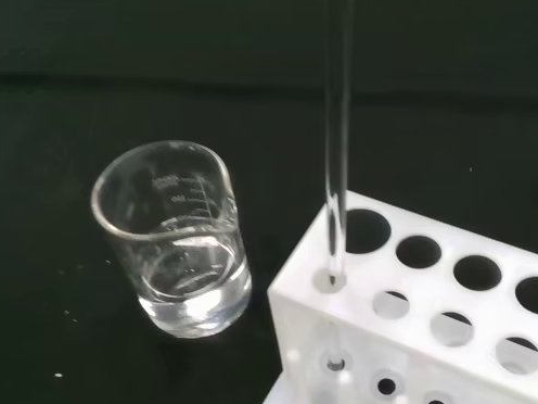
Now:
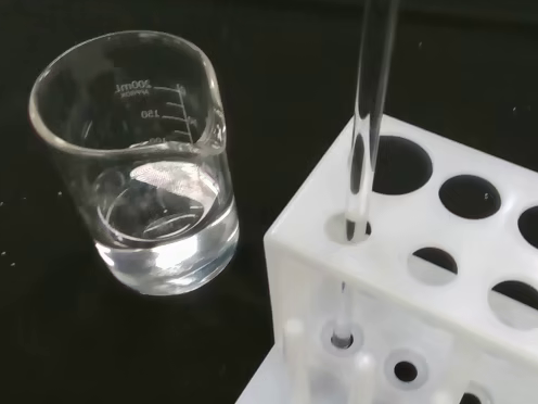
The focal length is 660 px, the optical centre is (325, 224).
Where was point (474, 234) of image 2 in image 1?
[421, 279]
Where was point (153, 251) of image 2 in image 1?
[184, 303]
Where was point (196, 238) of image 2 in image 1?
[217, 292]
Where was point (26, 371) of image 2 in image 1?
[91, 403]
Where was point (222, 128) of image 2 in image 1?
[234, 209]
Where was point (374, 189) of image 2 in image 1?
[347, 250]
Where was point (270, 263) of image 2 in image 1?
[274, 309]
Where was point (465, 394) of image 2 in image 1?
[433, 401]
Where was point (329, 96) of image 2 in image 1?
[318, 165]
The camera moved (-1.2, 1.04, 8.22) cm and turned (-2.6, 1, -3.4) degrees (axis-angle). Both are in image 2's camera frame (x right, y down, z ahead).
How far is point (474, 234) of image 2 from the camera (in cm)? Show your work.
In image 1: (421, 279)
Lens distortion: small
Without the rotation = (421, 279) rotated by (2.6, -1, 3.4) degrees = (406, 254)
Disparity in x = 406 − 474 = -68 px
Pixels from centre = 406 − 325 = 81 px
Depth = (focal length × move right − pixels from centre × move ahead) / disparity = (660 × (-1.2) − 81 × 8.22) / (-68) = (-792 − 665.82) / (-68) = -1457.82 / (-68) = 21.4 cm
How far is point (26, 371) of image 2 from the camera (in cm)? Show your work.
In image 1: (91, 403)
Lens distortion: small
Without the rotation = (91, 403) rotated by (2.6, -1, 3.4) degrees = (71, 358)
Disparity in x = 71 − 26 = 45 px
Pixels from centre = 71 − 325 = -254 px
Depth = (focal length × move right − pixels from centre × move ahead) / disparity = (660 × (-1.2) − (-254) × 8.22) / 45 = (-792 − (-2087.88)) / 45 = 1295.88 / 45 = 28.8 cm
